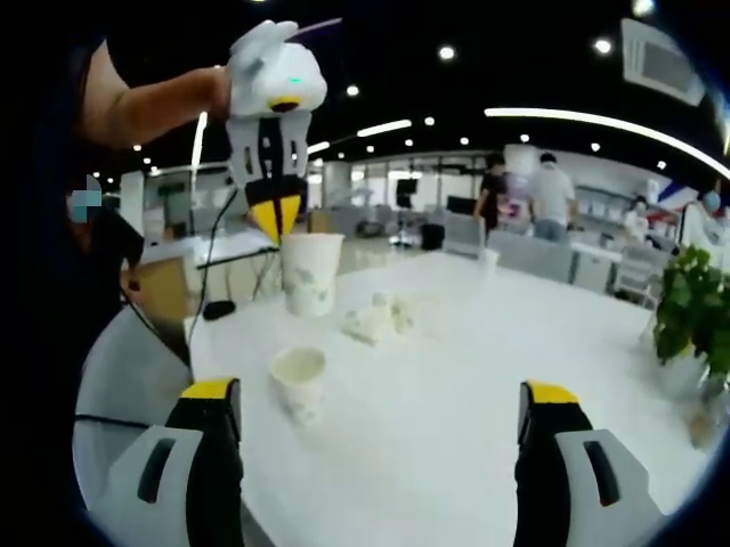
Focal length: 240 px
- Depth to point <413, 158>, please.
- Point <413, 158> sits about 555.7 cm away.
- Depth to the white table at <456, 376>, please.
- The white table at <456, 376> sits about 37.5 cm away.
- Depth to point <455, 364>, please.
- Point <455, 364> sits about 40.8 cm away.
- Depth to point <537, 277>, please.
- Point <537, 277> sits about 93.4 cm away.
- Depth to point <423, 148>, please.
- Point <423, 148> sits about 540.4 cm away.
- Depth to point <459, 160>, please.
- Point <459, 160> sits about 520.8 cm away.
